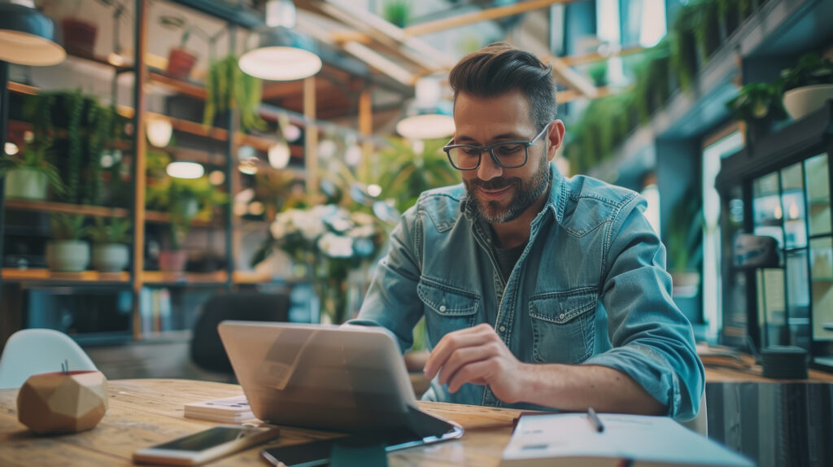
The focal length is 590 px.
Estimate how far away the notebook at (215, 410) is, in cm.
111.1
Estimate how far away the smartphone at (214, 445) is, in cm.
86.0
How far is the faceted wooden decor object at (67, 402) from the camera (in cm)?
97.8
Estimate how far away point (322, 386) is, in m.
0.919
